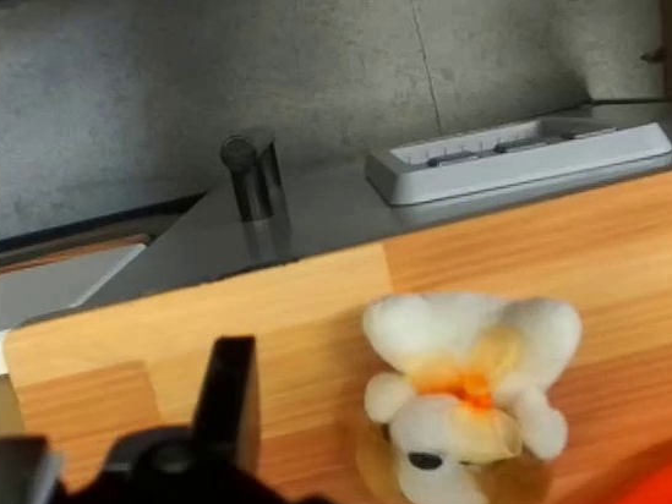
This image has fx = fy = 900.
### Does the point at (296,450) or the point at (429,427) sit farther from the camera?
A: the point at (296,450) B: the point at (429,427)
A

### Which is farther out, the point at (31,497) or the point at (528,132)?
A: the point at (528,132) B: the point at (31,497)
A

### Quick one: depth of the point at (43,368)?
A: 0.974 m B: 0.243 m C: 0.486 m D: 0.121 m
B

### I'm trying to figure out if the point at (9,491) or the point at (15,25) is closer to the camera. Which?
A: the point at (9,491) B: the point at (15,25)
A

